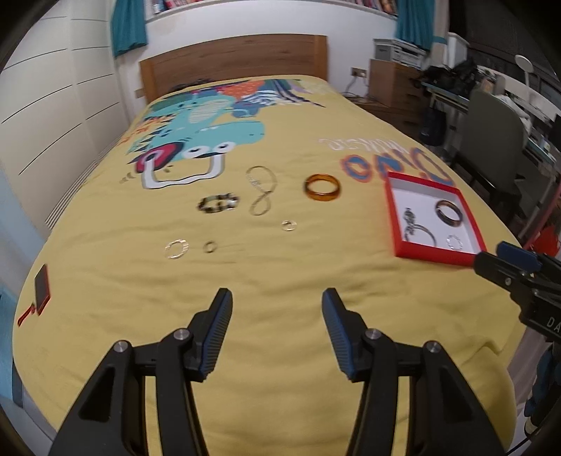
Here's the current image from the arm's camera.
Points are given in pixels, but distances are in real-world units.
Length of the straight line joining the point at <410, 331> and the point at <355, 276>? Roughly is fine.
Around 11 cm.
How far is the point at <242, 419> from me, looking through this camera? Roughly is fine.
Somewhere near 17 cm.
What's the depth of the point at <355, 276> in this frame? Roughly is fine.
Somewhere near 29 cm.
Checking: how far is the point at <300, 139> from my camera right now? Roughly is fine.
Roughly 60 cm.
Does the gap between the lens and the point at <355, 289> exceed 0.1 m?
Yes.
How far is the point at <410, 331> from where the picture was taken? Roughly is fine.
Maybe 22 cm.
